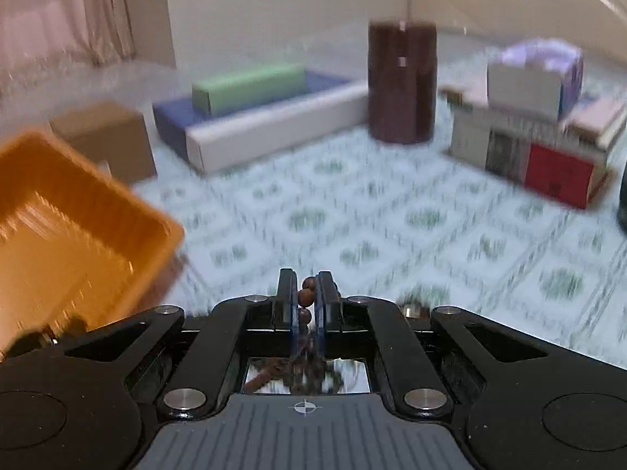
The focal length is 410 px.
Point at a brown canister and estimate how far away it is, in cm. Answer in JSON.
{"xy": [401, 46], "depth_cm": 57.0}
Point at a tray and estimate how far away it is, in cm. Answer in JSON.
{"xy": [29, 239], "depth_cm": 34.0}
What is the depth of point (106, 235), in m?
0.390
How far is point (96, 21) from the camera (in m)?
1.690
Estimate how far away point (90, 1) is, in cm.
163.7
